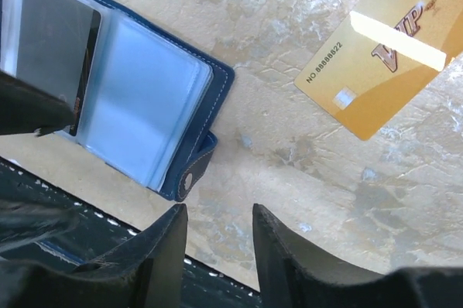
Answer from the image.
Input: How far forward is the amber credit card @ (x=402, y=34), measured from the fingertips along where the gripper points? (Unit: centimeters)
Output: 6.7 centimeters from the fingertips.
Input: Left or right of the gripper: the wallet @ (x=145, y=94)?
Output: Pretty sure it's left.
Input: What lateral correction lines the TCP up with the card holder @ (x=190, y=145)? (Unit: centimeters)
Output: 1.9 centimeters left to line up with the card holder @ (x=190, y=145).
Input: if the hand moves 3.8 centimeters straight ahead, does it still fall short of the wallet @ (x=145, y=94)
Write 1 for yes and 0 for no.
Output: 1
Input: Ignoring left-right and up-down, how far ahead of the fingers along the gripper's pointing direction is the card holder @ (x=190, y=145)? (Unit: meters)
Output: Roughly 0.059 meters ahead of the tips.
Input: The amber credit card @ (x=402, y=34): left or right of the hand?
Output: Right, judging by the image.
